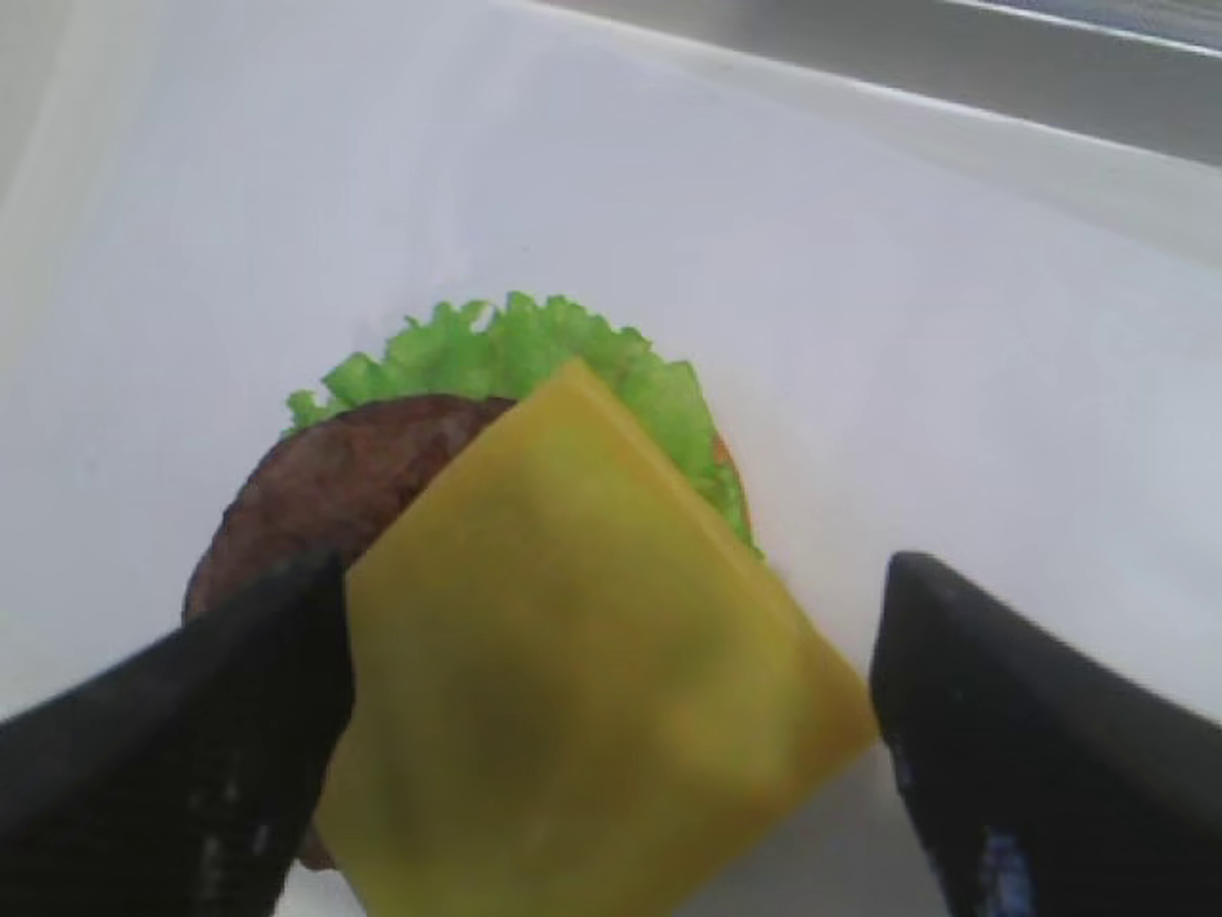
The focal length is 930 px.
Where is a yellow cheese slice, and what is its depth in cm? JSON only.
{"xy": [600, 698], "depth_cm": 15.9}
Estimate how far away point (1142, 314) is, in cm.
17.1
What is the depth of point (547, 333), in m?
0.187
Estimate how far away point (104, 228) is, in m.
0.261
